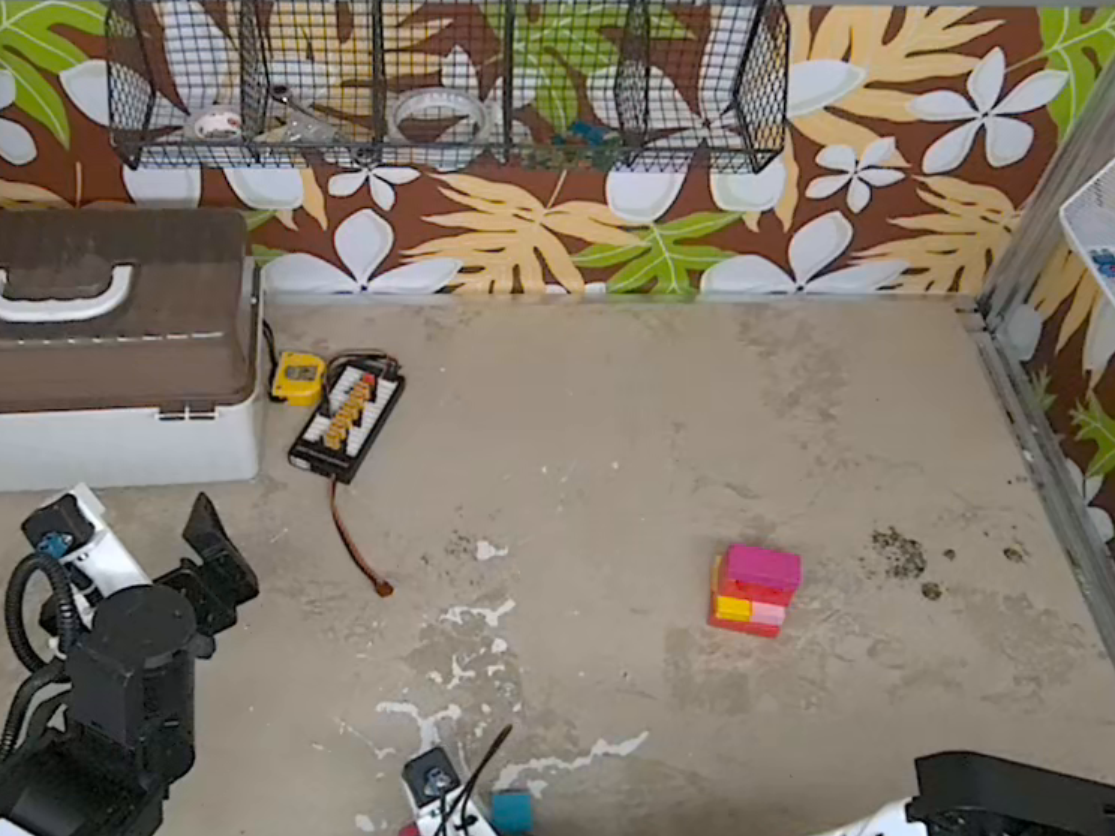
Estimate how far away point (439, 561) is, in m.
1.019
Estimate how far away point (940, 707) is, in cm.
94.2
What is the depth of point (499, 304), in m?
1.264
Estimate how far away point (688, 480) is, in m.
1.086
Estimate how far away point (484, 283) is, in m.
1.251
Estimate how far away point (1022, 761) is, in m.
0.476
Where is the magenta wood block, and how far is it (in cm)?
(769, 595), 94.0 cm
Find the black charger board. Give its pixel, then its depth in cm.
(364, 387), 112.8 cm
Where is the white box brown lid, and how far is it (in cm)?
(153, 334), 89.0 cm
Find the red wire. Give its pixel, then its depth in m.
(382, 585), 1.001 m
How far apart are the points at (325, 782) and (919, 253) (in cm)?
85.9
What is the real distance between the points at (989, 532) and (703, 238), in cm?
41.8
